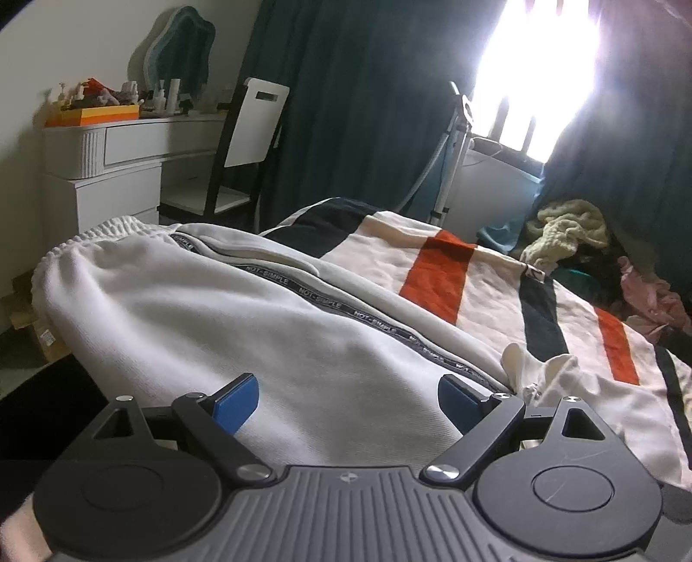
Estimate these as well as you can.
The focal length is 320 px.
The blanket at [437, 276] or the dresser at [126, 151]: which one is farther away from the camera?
the dresser

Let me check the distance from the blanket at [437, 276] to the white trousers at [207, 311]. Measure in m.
0.369 meters

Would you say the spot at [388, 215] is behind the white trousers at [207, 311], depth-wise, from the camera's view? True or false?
true

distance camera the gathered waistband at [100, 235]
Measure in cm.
21.2 centimeters

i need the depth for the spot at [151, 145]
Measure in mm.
821 millimeters

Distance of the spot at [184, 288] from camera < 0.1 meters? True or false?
false

